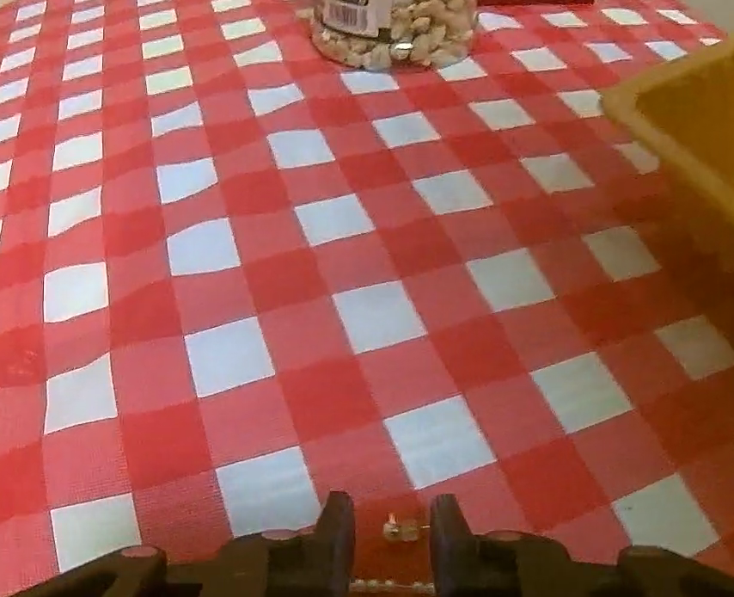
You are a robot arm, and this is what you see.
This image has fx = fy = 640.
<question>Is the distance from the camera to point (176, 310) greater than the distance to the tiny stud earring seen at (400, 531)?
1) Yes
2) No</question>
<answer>1)</answer>
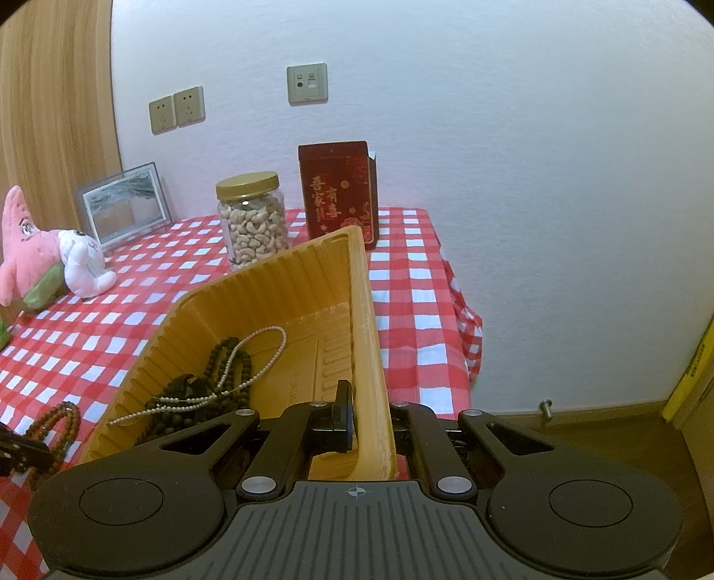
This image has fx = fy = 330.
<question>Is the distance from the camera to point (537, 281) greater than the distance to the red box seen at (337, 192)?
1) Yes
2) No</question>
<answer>1)</answer>
